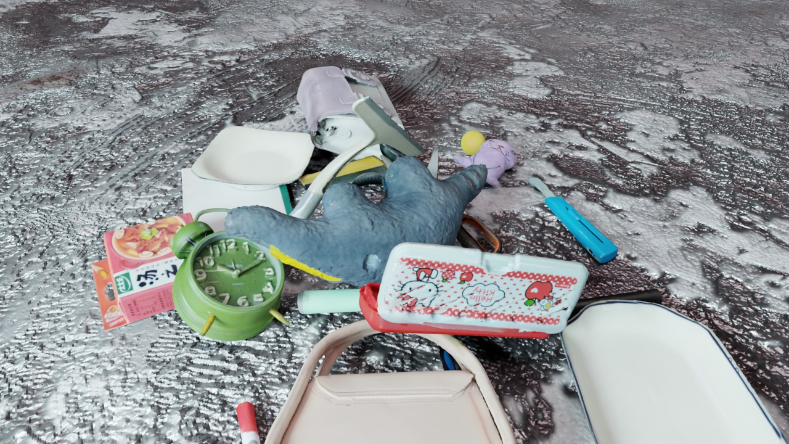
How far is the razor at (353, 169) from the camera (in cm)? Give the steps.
Edge pixels: (305, 188), (399, 151)
Actual size parallel to the image plane ~ 15.1 cm
Size in pixels = sqrt((399 - 305)**2 + (188 - 151)**2) = 101 px
Focal length ~ 570 px
Depth = focal length * actual size / size in pixels = 570 * 15.1 / 101 = 85.2 cm
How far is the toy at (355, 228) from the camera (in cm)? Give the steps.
Edge pixels: (247, 238), (483, 165)
Actual size parallel to the image plane ~ 28.0 cm
Size in pixels = sqrt((483 - 247)**2 + (238 - 165)**2) = 247 px
Depth = focal length * actual size / size in pixels = 570 * 28.0 / 247 = 64.6 cm
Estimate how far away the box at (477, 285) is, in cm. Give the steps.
Edge pixels: (375, 285), (580, 293)
Actual size parallel to the image plane ~ 20.3 cm
Size in pixels = sqrt((580 - 375)**2 + (293 - 285)**2) = 205 px
Depth = focal length * actual size / size in pixels = 570 * 20.3 / 205 = 56.4 cm
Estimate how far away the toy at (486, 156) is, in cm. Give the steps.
Edge pixels: (454, 156), (499, 186)
Actual size parallel to the image plane ~ 8.5 cm
Size in pixels = sqrt((499 - 454)**2 + (186 - 156)**2) = 54 px
Depth = focal length * actual size / size in pixels = 570 * 8.5 / 54 = 89.7 cm
